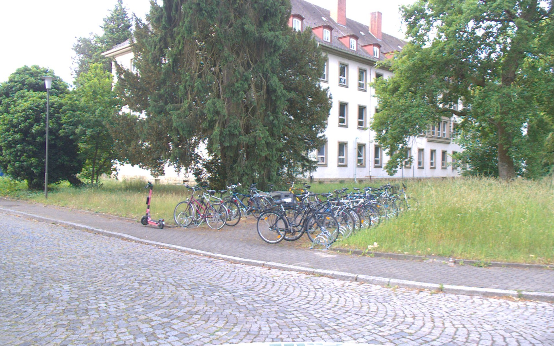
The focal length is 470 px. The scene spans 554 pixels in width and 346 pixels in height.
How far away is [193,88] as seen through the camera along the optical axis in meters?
19.0

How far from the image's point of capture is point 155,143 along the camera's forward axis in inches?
752

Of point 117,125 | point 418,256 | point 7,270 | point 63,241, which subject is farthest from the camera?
point 117,125

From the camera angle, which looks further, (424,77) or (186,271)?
(424,77)

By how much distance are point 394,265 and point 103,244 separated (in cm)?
648

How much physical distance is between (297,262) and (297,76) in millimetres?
16367

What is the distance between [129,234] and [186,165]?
7.31 metres

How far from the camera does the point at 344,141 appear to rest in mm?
43044

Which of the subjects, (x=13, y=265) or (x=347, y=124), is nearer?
(x=13, y=265)

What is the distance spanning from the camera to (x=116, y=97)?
2584 centimetres

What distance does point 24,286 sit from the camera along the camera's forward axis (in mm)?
6373

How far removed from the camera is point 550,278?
7206mm

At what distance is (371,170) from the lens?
1823 inches

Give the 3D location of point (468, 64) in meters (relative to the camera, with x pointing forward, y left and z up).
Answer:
(27.34, -10.99, 5.94)

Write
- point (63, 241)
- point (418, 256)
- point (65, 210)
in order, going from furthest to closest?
1. point (65, 210)
2. point (63, 241)
3. point (418, 256)

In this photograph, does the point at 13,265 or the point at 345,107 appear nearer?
the point at 13,265

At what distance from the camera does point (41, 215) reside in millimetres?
16991

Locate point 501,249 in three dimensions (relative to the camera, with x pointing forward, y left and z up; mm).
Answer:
(8534, -4035, -1392)

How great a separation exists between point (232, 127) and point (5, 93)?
14.2 metres

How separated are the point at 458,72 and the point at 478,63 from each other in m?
5.87

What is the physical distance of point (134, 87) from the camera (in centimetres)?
1974

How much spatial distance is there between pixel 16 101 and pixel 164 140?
10.3 meters

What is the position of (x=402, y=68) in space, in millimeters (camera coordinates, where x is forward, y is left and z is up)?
(30795, -7999, 6420)
